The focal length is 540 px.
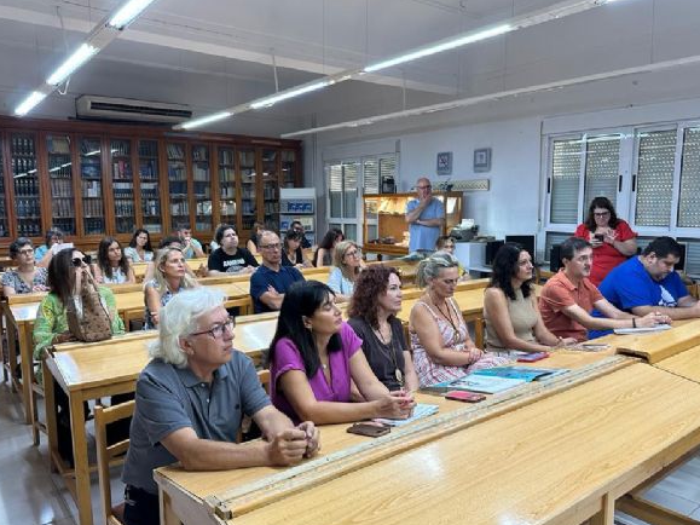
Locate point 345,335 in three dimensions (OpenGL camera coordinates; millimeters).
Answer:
(-20, -291, -2132)

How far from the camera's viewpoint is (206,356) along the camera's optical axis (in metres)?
1.58

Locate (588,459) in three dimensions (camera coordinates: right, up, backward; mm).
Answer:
(601, -496, -1361)

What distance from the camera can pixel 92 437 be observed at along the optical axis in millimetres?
3280

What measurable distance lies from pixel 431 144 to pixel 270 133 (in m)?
3.67

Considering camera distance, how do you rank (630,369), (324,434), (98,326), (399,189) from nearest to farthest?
1. (324,434)
2. (630,369)
3. (98,326)
4. (399,189)

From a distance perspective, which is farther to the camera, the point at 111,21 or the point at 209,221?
the point at 209,221

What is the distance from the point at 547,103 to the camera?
268 inches

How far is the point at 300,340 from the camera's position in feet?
6.34

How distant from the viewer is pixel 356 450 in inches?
55.4

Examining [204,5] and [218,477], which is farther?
[204,5]

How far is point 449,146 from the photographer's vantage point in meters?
8.02

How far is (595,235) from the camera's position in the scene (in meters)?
4.80

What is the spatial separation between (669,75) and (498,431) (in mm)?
5722

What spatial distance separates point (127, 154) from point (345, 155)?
146 inches

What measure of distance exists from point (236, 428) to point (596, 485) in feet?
3.30

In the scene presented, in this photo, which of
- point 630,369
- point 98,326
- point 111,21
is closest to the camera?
point 630,369

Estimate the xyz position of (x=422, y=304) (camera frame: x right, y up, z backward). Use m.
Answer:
(0.37, -0.21, -2.75)

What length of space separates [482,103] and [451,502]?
23.3 ft

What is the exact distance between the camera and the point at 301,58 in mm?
6503

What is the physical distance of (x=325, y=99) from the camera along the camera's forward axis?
10101mm

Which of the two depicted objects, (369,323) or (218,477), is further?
(369,323)

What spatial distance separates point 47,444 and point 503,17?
6.21 metres
